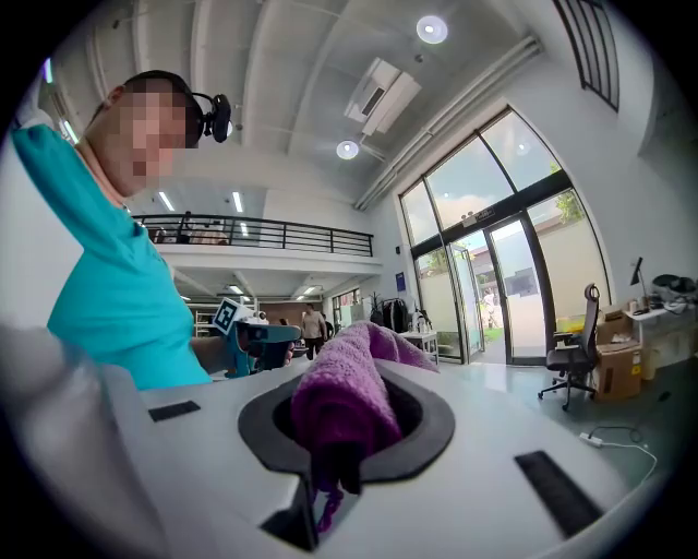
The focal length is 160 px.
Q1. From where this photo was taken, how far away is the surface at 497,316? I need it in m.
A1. Approx. 2.37 meters.

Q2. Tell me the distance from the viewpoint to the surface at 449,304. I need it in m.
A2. Approx. 3.15 meters.

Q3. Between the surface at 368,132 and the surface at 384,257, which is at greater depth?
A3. The surface at 384,257.

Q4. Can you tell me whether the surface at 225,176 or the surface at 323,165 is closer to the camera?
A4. The surface at 225,176.

